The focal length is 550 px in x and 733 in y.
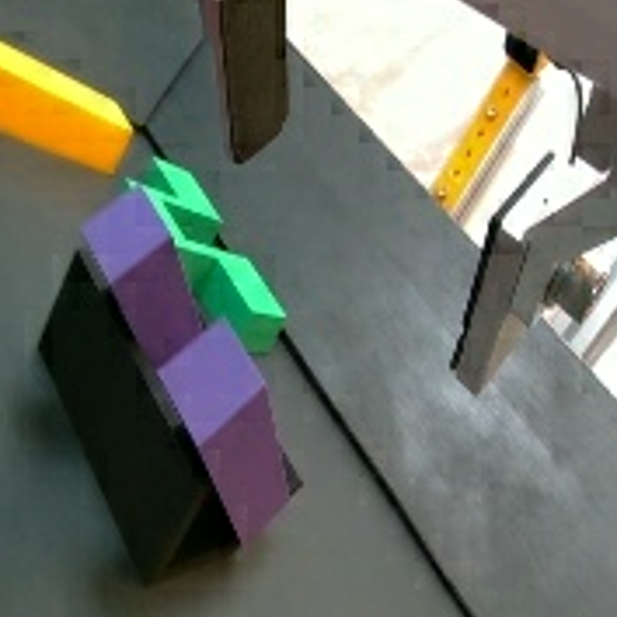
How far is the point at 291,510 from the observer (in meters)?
0.334

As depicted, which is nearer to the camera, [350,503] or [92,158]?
[350,503]

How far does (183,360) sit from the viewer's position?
0.680 feet

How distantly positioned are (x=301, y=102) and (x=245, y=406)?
0.463m

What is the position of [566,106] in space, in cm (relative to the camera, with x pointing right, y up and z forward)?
(28.0, 16.4, 59.0)

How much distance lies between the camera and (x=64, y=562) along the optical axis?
216mm

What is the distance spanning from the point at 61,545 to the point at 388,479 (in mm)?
265

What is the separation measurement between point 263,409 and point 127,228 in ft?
0.281

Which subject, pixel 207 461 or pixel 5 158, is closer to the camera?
pixel 207 461

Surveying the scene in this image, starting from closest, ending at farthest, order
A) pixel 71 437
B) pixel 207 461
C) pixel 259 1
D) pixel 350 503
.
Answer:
pixel 259 1, pixel 207 461, pixel 71 437, pixel 350 503

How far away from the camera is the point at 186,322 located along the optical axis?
10.62 inches

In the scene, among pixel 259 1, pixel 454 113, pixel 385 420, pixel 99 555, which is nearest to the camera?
pixel 259 1

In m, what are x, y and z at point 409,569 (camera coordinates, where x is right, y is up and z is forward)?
(0.072, -0.139, 0.378)

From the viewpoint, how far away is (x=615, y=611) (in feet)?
1.248

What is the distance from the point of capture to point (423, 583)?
378 mm

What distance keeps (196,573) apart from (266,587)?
42mm

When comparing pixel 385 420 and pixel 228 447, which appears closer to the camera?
pixel 228 447

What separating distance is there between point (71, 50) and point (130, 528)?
1.357ft

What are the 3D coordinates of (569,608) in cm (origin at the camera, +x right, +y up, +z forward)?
(19.0, -16.3, 38.2)

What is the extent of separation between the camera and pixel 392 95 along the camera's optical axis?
697 mm

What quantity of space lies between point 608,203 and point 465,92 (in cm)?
62.0

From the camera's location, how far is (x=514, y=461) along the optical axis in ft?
1.418

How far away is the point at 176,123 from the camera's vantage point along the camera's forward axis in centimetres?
60.9
